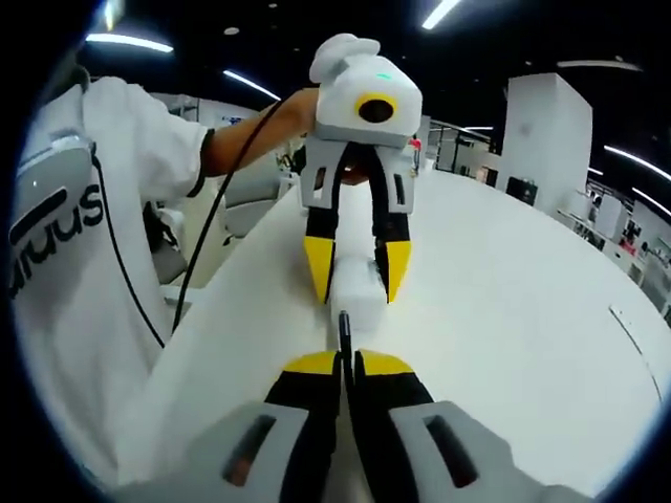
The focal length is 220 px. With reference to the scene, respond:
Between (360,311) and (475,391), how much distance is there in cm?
9.8

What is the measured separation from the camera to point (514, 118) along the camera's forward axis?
6.956 feet

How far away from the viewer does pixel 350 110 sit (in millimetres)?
107

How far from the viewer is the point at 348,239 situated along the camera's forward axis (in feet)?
0.953

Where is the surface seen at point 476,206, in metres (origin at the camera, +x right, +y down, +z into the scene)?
(0.398, -0.151, 0.590)

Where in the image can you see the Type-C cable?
(343, 327)

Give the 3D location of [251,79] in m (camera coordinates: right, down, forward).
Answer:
(-2.082, -3.820, 3.281)

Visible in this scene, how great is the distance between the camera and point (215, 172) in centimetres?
26.6

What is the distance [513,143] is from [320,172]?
3.639 meters

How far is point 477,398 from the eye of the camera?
101 mm

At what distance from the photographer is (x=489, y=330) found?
0.156 metres

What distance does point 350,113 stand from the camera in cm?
10.9

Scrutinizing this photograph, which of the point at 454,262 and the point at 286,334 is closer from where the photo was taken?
the point at 286,334

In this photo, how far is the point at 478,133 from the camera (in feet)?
14.622

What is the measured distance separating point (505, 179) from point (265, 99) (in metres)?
5.458

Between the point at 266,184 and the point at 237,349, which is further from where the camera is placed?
the point at 266,184

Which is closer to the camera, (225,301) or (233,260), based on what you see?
(225,301)

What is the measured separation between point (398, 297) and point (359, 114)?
0.493 feet
